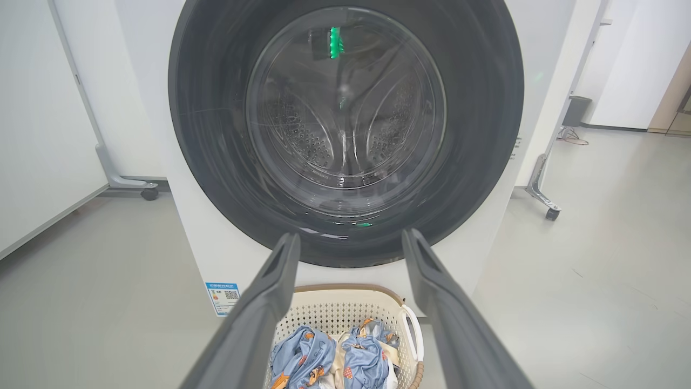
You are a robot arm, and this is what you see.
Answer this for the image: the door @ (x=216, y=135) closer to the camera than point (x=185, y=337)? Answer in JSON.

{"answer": true}

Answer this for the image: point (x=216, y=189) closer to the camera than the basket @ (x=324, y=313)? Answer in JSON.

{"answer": true}

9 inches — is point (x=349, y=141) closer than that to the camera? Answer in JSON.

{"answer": false}

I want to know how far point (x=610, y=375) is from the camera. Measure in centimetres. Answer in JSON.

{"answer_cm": 53.0}

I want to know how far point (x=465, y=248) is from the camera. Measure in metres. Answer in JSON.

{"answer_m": 0.519}

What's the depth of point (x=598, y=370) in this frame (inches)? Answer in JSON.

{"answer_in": 21.2}

